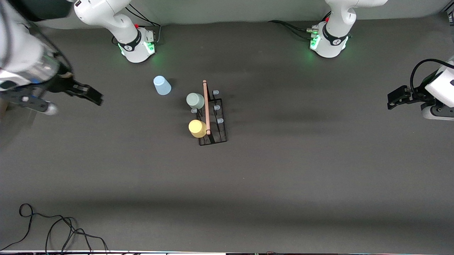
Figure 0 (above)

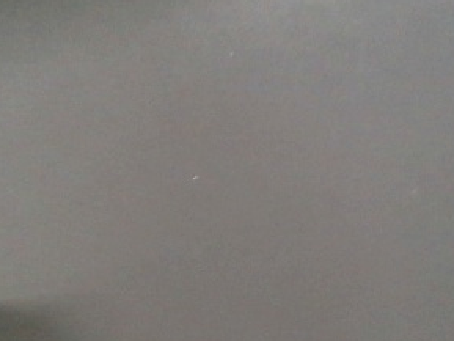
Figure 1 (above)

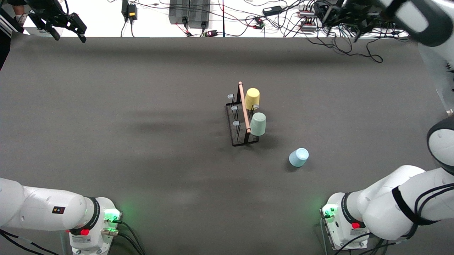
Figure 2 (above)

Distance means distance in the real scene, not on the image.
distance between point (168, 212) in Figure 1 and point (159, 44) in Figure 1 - 15.8 cm
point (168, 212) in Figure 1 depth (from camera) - 59.5 cm
